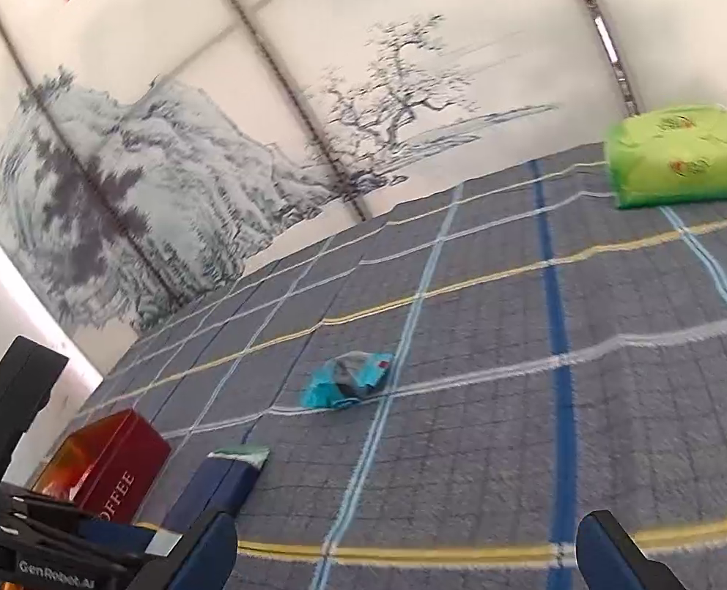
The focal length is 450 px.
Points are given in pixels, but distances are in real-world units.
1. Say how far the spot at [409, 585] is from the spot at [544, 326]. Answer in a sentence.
Going straight from the spot at [409, 585] to the spot at [544, 326] covers 16.2 centimeters.
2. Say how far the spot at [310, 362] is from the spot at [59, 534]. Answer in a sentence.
Going straight from the spot at [310, 362] to the spot at [59, 534] covers 23.2 centimeters.
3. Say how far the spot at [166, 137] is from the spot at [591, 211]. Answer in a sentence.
Going straight from the spot at [166, 137] to the spot at [591, 211] covers 77.8 centimeters.
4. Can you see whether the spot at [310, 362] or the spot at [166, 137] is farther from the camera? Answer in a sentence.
Seen from the camera, of the spot at [310, 362] and the spot at [166, 137] the further one is the spot at [166, 137].
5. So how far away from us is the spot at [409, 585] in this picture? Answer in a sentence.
The distance from the camera to the spot at [409, 585] is 14.7 centimeters.
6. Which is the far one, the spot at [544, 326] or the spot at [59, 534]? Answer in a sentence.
For the spot at [544, 326] versus the spot at [59, 534], the deeper object is the spot at [544, 326].
